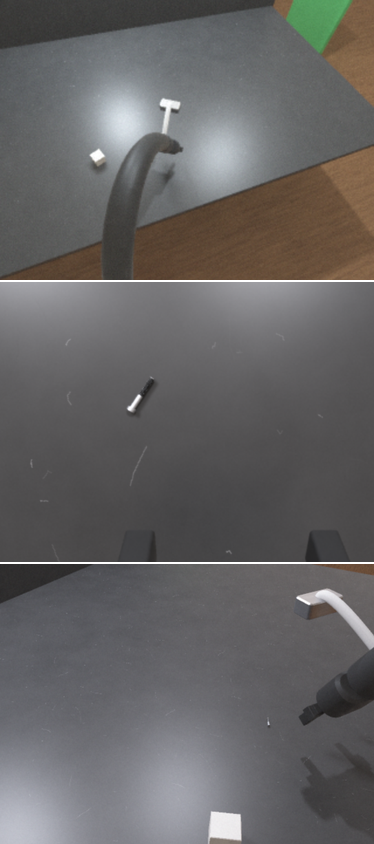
The surface at (99, 347) lies at roughly 19.8 cm from the camera.
Looking through the camera, the bolt near (140, 396) is about 19.4 cm away.
The photo places the surface at (319, 508) at a depth of 19.5 cm.
A straight line from the surface at (203, 506) to the bolt near (140, 396) would be 6.5 cm long.
The depth at the surface at (164, 399) is 19.7 cm.
The surface at (281, 430) has a depth from the camera of 19.5 cm.
Measured from the camera, the surface at (46, 454) is 20.0 cm away.
